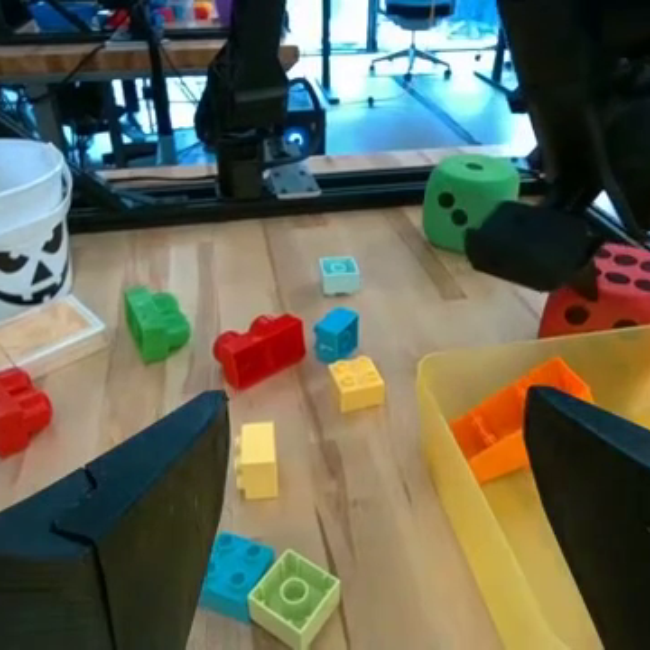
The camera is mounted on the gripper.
The in-plane displacement between the gripper axis and the orange block at (488,430) amounts to 3.2 in right and 5.1 in down.
Aligning the fingers with the blue block at (239,558), as seen in the wrist camera, takes a vertical move of 6.3 in down.
Relative to the end effector, the red die at (640,280) falls on the right.
Ignoring sideways offset, the blue block at (239,558) is ahead of the fingertips along the gripper's axis by 5.4 in.
The approach-axis offset between the TCP and the orange block at (488,430) is 8.4 in.
To reach the blue block at (239,558), the hand has to go left.
